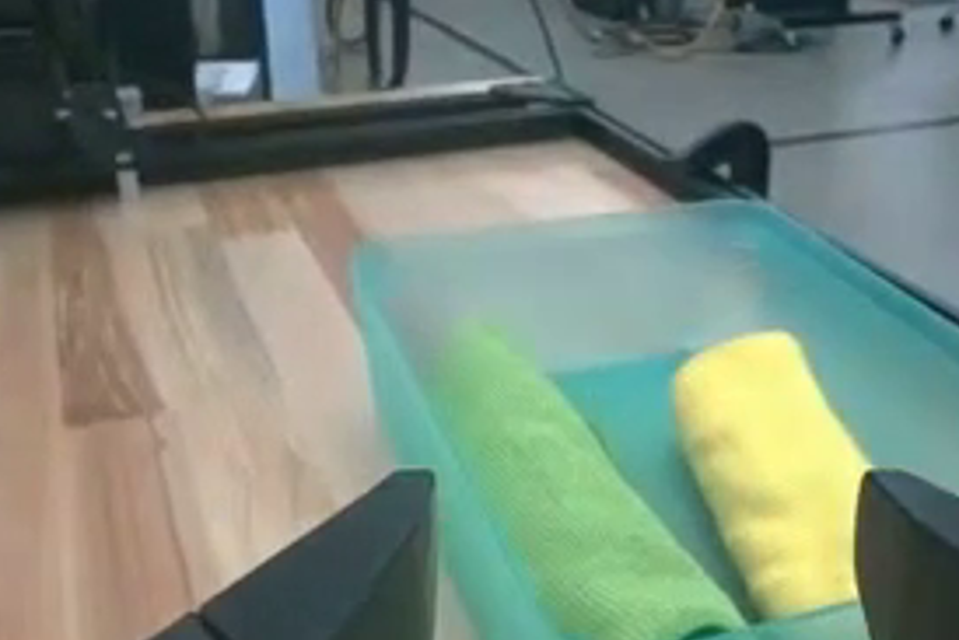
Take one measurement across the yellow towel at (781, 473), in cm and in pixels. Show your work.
Physical size ≈ 5.0 cm
Endpoints: (712, 504), (853, 442)
Apparent size = sqrt((853 - 712)^2 + (504 - 442)^2) = 154 px
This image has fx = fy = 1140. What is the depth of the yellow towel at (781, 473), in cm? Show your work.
Depth = focal length * physical size / apparent size = 1140 * 5.0 / 154 = 37.0 cm
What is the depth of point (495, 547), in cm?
29.8
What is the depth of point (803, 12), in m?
5.124
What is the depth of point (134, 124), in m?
0.765
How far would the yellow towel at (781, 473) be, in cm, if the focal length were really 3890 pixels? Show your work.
Depth = focal length * physical size / apparent size = 3890 * 5.0 / 154 = 126.3 cm
